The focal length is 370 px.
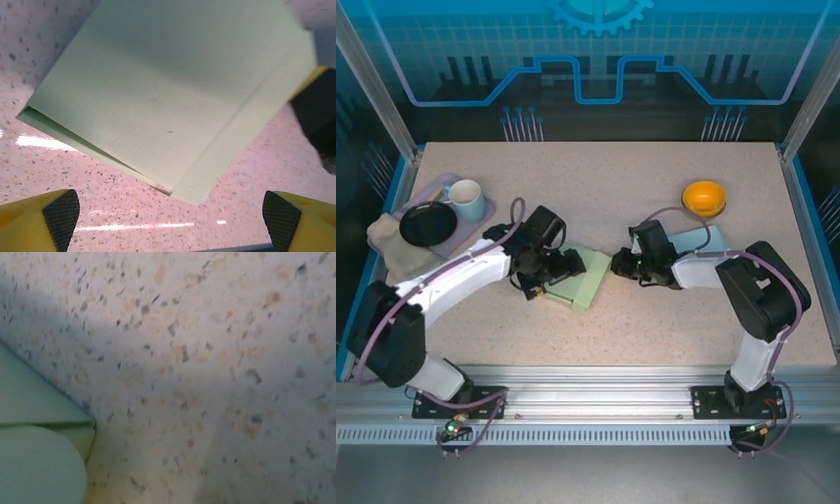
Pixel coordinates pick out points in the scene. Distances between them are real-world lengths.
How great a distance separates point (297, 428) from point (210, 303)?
4.0 cm

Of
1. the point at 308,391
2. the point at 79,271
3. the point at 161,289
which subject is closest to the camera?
the point at 308,391

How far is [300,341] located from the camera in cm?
8.6

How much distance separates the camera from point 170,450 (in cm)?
10.7

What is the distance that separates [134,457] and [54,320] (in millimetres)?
64

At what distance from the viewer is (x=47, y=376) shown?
144mm

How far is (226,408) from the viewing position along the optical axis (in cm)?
9.7

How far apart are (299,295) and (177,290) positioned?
0.036 metres

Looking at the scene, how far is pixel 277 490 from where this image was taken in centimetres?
8.8

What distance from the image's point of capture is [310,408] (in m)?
0.084

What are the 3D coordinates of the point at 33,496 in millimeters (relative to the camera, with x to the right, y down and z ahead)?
(-32, 28, 88)

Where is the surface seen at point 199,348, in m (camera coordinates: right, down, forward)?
(0.009, -0.008, 0.102)

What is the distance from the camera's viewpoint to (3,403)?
0.369 feet

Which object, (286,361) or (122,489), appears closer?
(286,361)

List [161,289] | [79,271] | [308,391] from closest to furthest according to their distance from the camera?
[308,391] → [161,289] → [79,271]

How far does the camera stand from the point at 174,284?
108 millimetres

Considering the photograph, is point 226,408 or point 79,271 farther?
point 79,271

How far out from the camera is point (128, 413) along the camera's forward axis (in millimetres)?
118

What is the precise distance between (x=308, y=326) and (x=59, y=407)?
0.273 ft

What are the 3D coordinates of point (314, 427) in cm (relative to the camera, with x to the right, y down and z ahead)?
(3.3, 1.1, 8.3)

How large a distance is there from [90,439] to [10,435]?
1.18 inches

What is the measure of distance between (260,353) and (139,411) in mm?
43

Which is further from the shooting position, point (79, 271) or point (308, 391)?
point (79, 271)
